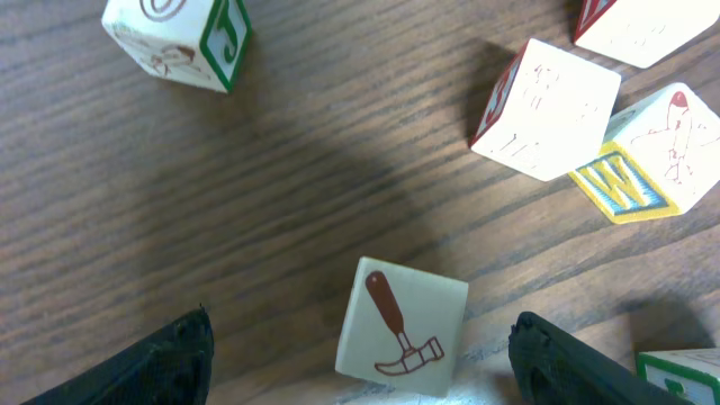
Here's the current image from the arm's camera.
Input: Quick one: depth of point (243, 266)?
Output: approx. 12.6 cm
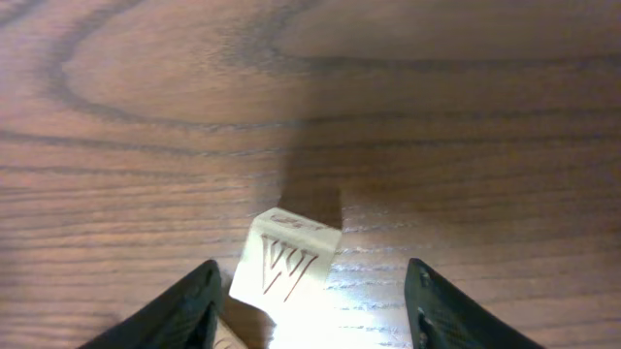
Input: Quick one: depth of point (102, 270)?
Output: approx. 15.5 cm
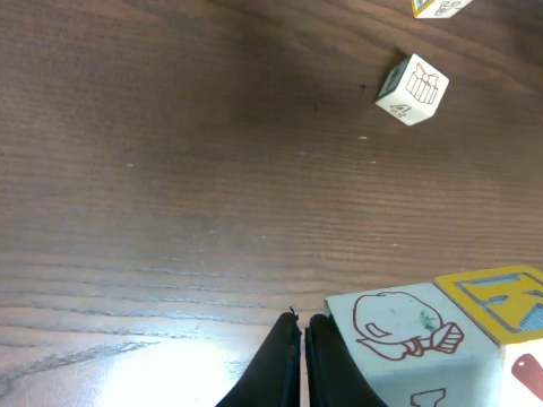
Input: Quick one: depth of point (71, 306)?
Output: approx. 20.4 cm
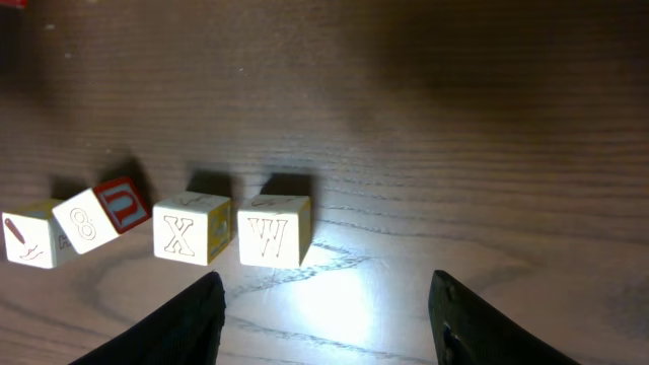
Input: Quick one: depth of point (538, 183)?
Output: approx. 16.4 cm
